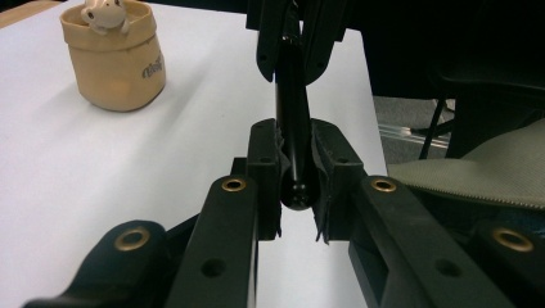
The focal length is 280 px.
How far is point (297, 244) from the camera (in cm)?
18.4
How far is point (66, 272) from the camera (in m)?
0.160
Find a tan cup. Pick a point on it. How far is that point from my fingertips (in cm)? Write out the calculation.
Where the fingertips would meet: pixel (297, 159), depth ~ 11.2 cm
Tan cup: pixel (116, 63), depth ~ 23.8 cm
Ahead = object depth - fingertip depth = 23.8 - 11.2 = 12.6 cm
Right of the fingertips ~ -14.4 cm
Down from the fingertips ~ -8.0 cm
Straight-line distance = sqrt(ahead**2 + right**2 + down**2) = sqrt(12.6**2 + (-14.4)**2 + (-8.0)**2) = 20.7 cm
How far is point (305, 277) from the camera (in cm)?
16.8
